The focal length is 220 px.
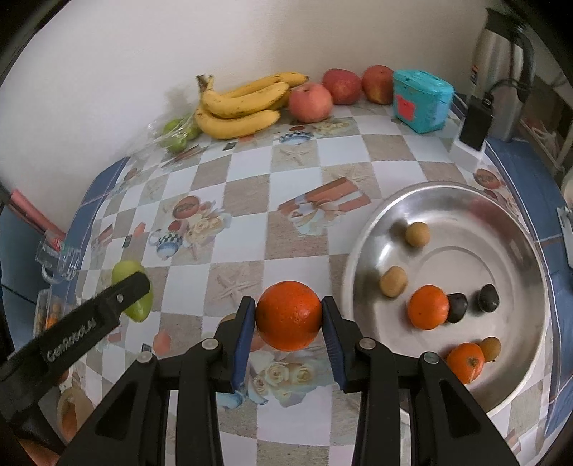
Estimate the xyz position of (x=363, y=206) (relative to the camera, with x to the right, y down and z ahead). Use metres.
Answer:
(0.085, -0.044, 0.226)

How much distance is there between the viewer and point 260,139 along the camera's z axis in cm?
32.5

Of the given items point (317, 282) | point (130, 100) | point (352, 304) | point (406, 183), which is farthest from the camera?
point (130, 100)

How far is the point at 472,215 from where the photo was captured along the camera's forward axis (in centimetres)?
17.5

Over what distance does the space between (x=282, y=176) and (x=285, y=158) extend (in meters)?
0.035

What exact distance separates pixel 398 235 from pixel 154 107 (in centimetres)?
59.0

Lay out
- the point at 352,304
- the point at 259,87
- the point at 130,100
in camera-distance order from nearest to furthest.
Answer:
1. the point at 352,304
2. the point at 259,87
3. the point at 130,100

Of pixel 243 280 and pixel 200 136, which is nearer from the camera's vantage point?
pixel 243 280

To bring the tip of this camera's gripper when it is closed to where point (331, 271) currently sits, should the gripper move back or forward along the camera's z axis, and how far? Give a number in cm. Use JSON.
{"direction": "forward", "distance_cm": 7.6}

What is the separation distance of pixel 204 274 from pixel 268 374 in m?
0.131

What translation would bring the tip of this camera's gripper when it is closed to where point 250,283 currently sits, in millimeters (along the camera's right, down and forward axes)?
(-37, 1, 91)

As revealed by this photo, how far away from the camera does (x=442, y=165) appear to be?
226 mm

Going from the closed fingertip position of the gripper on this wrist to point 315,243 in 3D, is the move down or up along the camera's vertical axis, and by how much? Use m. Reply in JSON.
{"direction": "up", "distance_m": 0.040}

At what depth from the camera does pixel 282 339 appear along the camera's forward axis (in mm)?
108

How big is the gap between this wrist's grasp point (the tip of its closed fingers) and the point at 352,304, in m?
0.057

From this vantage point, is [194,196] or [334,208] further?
[194,196]

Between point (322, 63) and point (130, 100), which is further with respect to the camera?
point (130, 100)

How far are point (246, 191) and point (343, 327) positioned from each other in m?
0.228

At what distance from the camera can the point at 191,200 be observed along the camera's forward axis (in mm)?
303

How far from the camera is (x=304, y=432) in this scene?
140 millimetres

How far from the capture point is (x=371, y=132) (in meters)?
0.279

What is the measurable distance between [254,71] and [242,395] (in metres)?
0.534

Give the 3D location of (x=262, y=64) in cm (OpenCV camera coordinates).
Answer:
(-4.7, -37.2, 33.3)

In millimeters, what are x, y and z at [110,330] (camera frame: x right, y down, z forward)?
(-86, 41, 77)

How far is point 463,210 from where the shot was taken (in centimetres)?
17.9

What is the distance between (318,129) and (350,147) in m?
0.069

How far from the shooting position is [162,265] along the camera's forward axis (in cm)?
26.3
